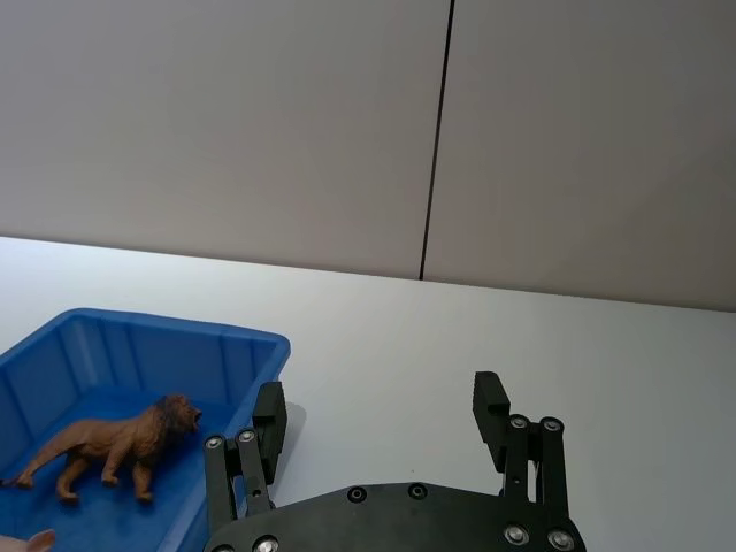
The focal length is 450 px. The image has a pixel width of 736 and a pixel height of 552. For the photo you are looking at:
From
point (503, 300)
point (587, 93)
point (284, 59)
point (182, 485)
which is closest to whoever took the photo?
point (182, 485)

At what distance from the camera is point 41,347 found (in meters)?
0.314

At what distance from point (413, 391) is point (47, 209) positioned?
0.554m

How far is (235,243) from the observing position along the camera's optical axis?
1.937ft

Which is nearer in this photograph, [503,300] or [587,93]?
[587,93]

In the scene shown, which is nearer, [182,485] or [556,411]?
[182,485]

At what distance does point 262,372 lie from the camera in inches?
11.58

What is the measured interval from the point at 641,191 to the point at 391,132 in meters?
0.277

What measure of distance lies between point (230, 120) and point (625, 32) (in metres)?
0.414

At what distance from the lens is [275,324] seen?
46.6 cm

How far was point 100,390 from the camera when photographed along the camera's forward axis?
1.188 ft

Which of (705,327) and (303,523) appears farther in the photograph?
(705,327)

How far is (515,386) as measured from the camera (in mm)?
396

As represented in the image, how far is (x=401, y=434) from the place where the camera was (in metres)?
0.345

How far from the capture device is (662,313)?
1.702 ft

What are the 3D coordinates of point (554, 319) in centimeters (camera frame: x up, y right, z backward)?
(-4.7, 20.7, -49.8)

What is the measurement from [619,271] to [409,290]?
24.6 centimetres

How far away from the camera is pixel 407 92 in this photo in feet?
1.567

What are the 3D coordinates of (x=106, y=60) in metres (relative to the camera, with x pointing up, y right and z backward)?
(0.245, -0.295, -0.508)

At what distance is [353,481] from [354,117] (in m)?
0.367

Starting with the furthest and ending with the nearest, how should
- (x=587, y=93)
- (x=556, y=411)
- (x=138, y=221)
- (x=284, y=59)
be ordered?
1. (x=138, y=221)
2. (x=284, y=59)
3. (x=587, y=93)
4. (x=556, y=411)

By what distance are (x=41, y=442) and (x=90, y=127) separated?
39.3cm

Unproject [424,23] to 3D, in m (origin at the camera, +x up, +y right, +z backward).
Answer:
(0.251, 0.058, -0.446)
